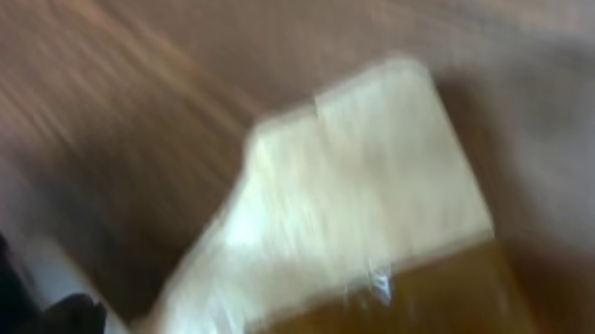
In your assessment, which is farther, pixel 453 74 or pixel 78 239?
pixel 78 239

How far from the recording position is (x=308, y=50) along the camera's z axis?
196 mm

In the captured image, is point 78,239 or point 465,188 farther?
point 78,239

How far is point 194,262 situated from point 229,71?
0.259ft

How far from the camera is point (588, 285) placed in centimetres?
15.8

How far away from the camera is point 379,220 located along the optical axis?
0.475 feet

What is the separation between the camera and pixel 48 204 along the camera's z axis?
9.60 inches

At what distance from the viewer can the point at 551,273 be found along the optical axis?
6.41 inches

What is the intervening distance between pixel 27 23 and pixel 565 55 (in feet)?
0.703

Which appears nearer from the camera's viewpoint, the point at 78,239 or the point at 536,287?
the point at 536,287

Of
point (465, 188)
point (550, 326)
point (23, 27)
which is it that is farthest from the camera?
point (23, 27)

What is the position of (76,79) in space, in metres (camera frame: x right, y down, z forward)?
(-0.088, -0.036, 0.238)

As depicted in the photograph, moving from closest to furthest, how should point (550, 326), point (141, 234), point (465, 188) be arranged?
point (465, 188) < point (550, 326) < point (141, 234)

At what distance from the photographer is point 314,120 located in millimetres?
151

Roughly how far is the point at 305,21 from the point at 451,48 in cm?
5.2

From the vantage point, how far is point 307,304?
147 millimetres

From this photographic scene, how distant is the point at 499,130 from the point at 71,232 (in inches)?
6.65

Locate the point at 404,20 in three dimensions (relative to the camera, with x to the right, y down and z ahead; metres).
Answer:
(0.035, -0.048, 0.181)

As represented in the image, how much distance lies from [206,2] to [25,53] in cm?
8.9

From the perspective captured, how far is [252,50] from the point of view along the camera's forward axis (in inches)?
8.06

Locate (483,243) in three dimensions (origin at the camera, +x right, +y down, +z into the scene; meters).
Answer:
(0.047, 0.019, 0.142)

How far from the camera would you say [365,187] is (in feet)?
0.480
